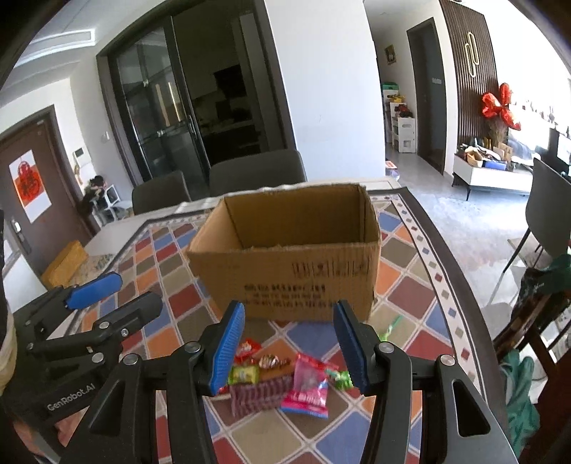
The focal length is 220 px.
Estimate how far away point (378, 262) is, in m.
0.219
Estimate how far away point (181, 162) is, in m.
1.628
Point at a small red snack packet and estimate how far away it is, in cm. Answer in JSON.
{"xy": [308, 395], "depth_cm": 20.5}
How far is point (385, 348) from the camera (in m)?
0.074
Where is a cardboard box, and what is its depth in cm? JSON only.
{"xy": [288, 253], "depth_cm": 22.4}
